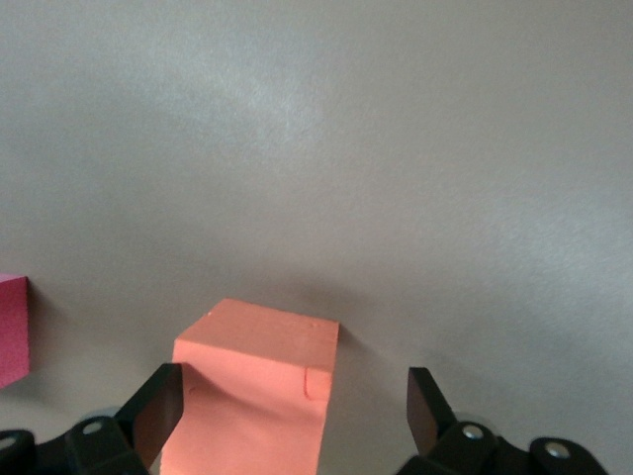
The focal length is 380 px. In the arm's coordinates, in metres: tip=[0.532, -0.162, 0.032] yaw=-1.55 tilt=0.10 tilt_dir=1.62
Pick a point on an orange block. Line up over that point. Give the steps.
Orange block: at (258, 368)
Spot straight below the gripper: (295, 386)
Error right in the image: about -0.011 m
Error up in the image: about 0.017 m
Image right, in the arm's axes = (cos(yaw), sin(yaw)) = (cos(-1.55), sin(-1.55)) = (0.021, -1.000)
Image up, in the arm's axes = (-sin(yaw), cos(yaw)) = (1.000, 0.021)
Move = error right * image right + error up * image up = -0.011 * (0.021, -1.000) + 0.017 * (1.000, 0.021) = (0.017, 0.011) m
Goal = tip + move = (0.532, -0.162) + (0.017, 0.011) = (0.549, -0.151) m
Distance to move = sqrt(0.017^2 + 0.011^2) = 0.02025 m
Lined up before moving (within 0.02 m)? 0.02025 >= 0.02, so no
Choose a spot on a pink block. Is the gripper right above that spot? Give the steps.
Pink block: at (14, 317)
Spot straight below the gripper: (295, 386)
Error right in the image: about -0.163 m
Error up in the image: about 0.020 m
Image right, in the arm's axes = (cos(yaw), sin(yaw)) = (cos(-1.55), sin(-1.55)) = (0.021, -1.000)
Image up, in the arm's axes = (-sin(yaw), cos(yaw)) = (1.000, 0.021)
Move = error right * image right + error up * image up = -0.163 * (0.021, -1.000) + 0.020 * (1.000, 0.021) = (0.017, 0.163) m
Goal = tip + move = (0.532, -0.162) + (0.017, 0.163) = (0.549, 0.001) m
Distance to move = sqrt(0.017^2 + 0.163^2) = 0.164 m
Lined up (within 0.02 m)? 0.164 >= 0.02, so no
